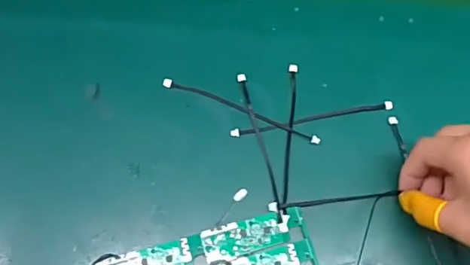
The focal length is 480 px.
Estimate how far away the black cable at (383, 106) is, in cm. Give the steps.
Endpoints: (230, 134), (394, 105)
True size ~ 13.0 cm
Size in pixels = sqrt((394 - 230)**2 + (134 - 105)**2) = 167 px
Depth = focal length * true size / size in pixels = 480 * 13.0 / 167 = 37.4 cm
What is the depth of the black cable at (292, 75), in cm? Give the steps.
Endpoints: (293, 63), (285, 220)
True size ~ 11.9 cm
Size in pixels = sqrt((293 - 285)**2 + (220 - 63)**2) = 157 px
Depth = focal length * true size / size in pixels = 480 * 11.9 / 157 = 36.4 cm
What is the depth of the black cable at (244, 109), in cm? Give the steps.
Endpoints: (163, 81), (320, 141)
True size ~ 13.1 cm
Size in pixels = sqrt((320 - 163)**2 + (141 - 81)**2) = 168 px
Depth = focal length * true size / size in pixels = 480 * 13.1 / 168 = 37.4 cm
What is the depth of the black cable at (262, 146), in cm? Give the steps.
Endpoints: (240, 73), (280, 211)
True size ~ 10.9 cm
Size in pixels = sqrt((280 - 240)**2 + (211 - 73)**2) = 144 px
Depth = focal length * true size / size in pixels = 480 * 10.9 / 144 = 36.3 cm
